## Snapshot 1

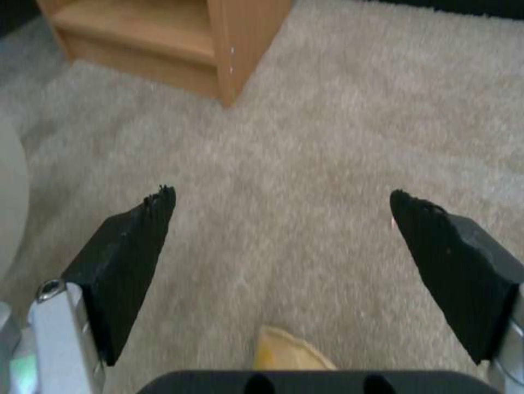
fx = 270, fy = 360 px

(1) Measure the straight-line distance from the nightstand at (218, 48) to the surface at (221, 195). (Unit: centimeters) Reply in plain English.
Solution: My estimate is 16.9cm.
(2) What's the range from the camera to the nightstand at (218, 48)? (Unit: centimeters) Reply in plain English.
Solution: Around 40.6cm.
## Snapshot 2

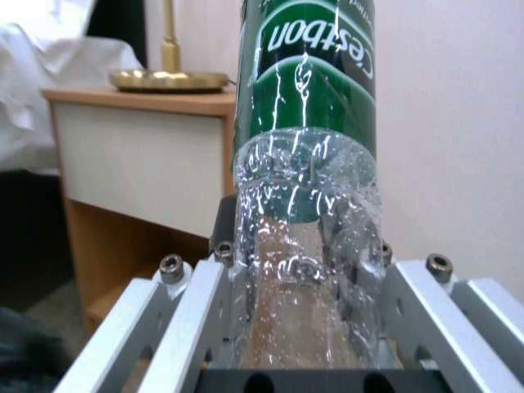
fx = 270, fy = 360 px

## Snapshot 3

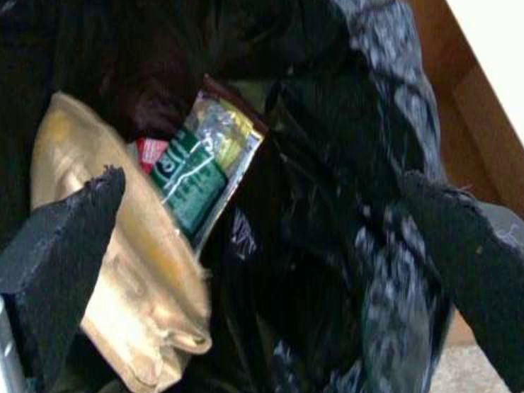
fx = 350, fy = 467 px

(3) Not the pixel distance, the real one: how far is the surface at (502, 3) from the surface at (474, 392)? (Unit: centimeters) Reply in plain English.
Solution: approx 44.2cm
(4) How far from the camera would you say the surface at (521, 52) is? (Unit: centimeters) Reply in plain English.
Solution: Its depth is about 36.3cm.
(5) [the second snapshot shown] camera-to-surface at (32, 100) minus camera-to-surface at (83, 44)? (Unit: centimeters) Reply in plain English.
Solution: I'd say -16.8cm.
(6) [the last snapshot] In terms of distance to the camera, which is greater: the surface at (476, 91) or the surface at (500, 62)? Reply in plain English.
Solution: The surface at (476, 91), by depth.
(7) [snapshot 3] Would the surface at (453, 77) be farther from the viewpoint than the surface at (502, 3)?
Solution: yep
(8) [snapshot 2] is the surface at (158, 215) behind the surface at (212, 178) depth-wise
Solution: yep
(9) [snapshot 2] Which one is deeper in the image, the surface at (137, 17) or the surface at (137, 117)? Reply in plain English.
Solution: The surface at (137, 17) is deeper.
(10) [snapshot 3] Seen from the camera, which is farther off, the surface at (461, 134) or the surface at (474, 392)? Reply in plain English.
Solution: The surface at (461, 134) is deeper.
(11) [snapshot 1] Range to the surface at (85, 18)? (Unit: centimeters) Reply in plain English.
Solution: Estimated at 52.6cm.
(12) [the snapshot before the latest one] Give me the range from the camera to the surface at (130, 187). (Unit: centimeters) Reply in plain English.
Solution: It's roughly 46.3cm from the lens.
